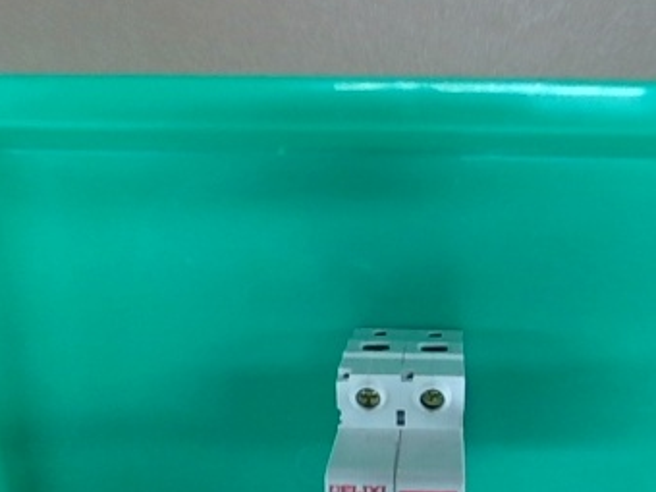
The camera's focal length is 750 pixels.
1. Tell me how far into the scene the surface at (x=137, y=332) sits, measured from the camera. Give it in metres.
0.26 m.
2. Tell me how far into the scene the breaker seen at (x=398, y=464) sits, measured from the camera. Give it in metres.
0.19 m.
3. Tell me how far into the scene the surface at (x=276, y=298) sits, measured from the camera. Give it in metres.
0.25 m.
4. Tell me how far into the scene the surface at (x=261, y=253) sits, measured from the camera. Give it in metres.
0.25 m.
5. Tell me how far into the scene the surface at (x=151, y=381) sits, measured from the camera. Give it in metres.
0.27 m.
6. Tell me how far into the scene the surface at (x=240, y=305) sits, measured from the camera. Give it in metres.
0.25 m.
